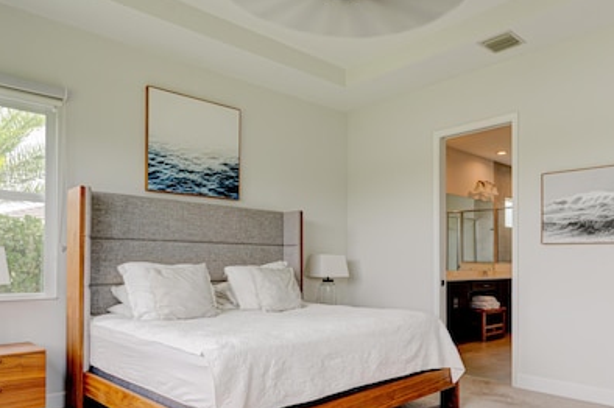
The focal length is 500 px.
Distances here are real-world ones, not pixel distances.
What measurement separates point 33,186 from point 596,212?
410 cm

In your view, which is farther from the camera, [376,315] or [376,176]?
[376,176]

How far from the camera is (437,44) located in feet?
14.0

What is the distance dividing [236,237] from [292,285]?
0.75m

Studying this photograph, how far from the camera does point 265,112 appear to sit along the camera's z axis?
5.10 meters

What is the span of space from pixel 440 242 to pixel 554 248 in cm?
112

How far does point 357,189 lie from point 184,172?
2012 millimetres

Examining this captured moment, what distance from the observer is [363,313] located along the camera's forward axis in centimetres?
343

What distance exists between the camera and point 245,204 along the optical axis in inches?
190

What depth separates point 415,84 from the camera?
495 cm

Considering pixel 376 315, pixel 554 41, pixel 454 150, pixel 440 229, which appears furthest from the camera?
pixel 454 150

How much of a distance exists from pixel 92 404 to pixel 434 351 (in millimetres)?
2401

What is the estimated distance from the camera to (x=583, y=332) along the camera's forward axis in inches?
142

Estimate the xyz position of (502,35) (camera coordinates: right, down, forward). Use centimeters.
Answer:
(151, -129, 387)

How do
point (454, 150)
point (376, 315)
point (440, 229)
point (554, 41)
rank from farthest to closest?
point (454, 150), point (440, 229), point (554, 41), point (376, 315)

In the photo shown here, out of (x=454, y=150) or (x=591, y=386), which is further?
(x=454, y=150)

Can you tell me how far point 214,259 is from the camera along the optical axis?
14.4 feet

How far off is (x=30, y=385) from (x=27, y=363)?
0.13m

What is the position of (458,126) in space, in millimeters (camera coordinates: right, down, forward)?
(1430, -712, 4650)

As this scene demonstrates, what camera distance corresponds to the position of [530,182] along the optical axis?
13.3ft

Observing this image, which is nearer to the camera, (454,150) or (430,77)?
(430,77)

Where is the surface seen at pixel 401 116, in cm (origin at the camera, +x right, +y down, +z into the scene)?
(99, -90, 524)

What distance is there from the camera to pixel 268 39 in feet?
14.6
